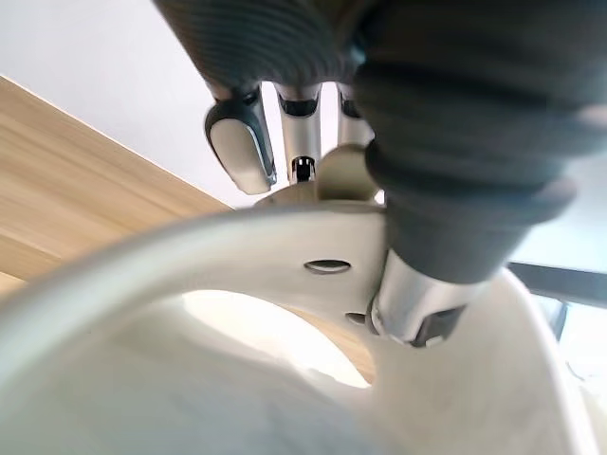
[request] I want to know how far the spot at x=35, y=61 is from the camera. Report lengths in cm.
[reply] 14.1 centimeters
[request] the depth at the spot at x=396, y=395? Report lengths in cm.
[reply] 12.5 centimeters
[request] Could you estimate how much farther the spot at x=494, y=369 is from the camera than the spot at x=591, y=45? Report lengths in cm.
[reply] 3.0 centimeters
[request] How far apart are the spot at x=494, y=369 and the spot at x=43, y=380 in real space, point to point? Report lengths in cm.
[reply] 11.3 centimeters
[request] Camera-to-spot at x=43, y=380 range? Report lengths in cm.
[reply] 7.1 centimeters
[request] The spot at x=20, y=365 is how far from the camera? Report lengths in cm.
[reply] 6.2 centimeters
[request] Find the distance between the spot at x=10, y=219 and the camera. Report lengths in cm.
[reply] 9.7 centimeters
